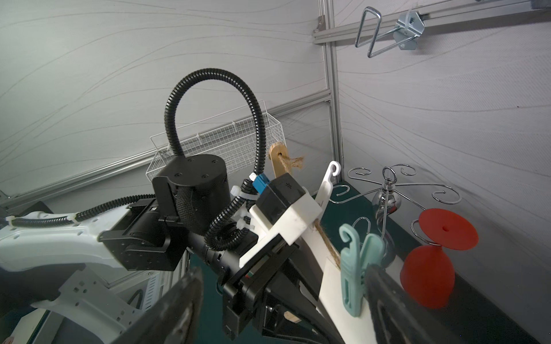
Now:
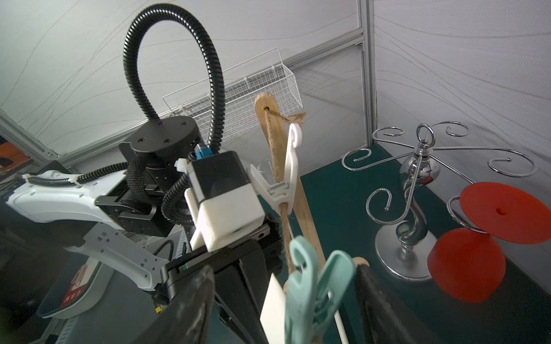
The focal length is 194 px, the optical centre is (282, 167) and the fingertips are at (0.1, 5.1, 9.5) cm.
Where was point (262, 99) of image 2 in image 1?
[277, 147]
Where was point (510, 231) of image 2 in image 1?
[453, 242]
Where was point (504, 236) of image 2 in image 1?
[450, 245]
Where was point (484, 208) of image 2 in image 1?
[435, 227]
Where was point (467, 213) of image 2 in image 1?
[425, 231]
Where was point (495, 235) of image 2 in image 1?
[445, 245]
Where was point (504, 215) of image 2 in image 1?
[447, 231]
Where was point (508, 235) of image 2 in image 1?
[452, 245]
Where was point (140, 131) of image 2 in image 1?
[172, 166]
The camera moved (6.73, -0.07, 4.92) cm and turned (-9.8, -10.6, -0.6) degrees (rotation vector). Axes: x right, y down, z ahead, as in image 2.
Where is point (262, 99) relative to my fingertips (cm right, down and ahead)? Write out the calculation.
Match in image 1: (277, 147)
Lens distortion: small
With the camera's turn undone = (277, 147) rotated by (9.8, 10.6, 0.6) degrees = (314, 112)
Shift in x = 314 − 262 = 52 px
Pixels from centre = 314 − 282 = 32 px
Depth = (focal length × move right − pixels from centre × move ahead) / shift = (194 × 6.73 − 32 × 4.92) / 52 = (1305.62 − 157.44) / 52 = 1148.18 / 52 = 22.1 cm
Right of the camera ≈ -2.2 cm
Down from the camera ≈ -7.3 cm
Offset = (right, down, depth) − fingertips = (-2.2, -7.3, 22.1) − (0.1, 5.1, 9.5) = (-2.3, -12.4, 12.6) cm
Would the fingertips close on that exact spot? no
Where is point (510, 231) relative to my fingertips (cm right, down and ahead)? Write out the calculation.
Match in image 1: (453, 242)
Lens distortion: small, but non-square pixels can throw off triangulation
Depth by eye ≈ 20.0 cm
Right of the camera ≈ 23.6 cm
Down from the camera ≈ 6.2 cm
Offset = (right, down, depth) − fingertips = (23.6, 6.2, 20.0) − (0.1, 5.1, 9.5) = (23.5, 1.1, 10.5) cm
Would the fingertips close on that exact spot? no
